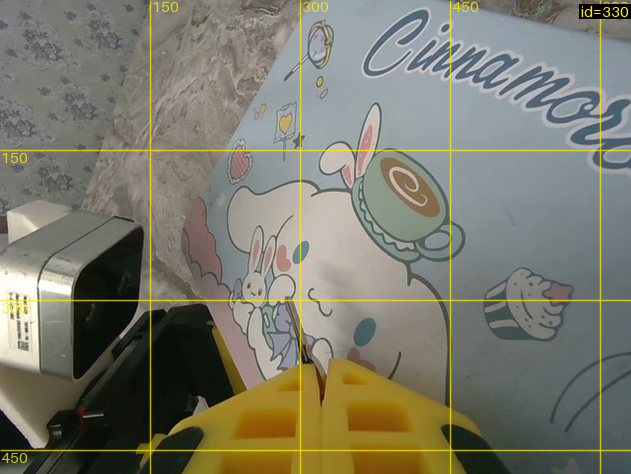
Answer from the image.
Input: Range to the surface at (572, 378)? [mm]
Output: 68
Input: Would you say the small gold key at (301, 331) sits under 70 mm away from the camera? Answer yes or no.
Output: No.
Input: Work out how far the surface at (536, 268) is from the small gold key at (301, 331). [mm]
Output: 65
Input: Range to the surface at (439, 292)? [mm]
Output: 89
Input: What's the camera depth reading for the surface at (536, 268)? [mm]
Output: 76
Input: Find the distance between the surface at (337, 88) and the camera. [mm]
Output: 127
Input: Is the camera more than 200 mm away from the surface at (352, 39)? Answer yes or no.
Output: No.
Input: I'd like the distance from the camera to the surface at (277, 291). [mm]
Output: 125
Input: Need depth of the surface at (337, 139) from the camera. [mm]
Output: 122
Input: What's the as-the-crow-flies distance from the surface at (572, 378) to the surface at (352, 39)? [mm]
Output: 114
